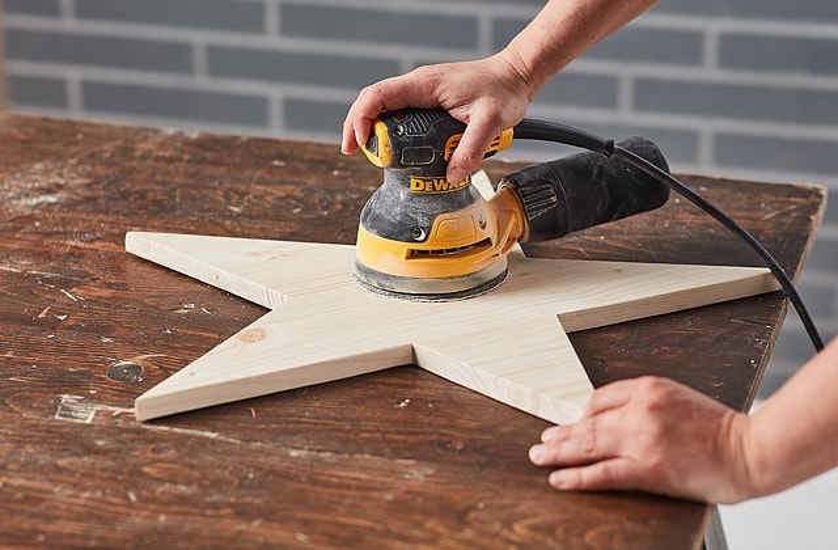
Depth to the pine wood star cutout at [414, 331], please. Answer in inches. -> Approx. 57 inches.
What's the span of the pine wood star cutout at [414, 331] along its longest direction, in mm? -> Approx. 530 millimetres.
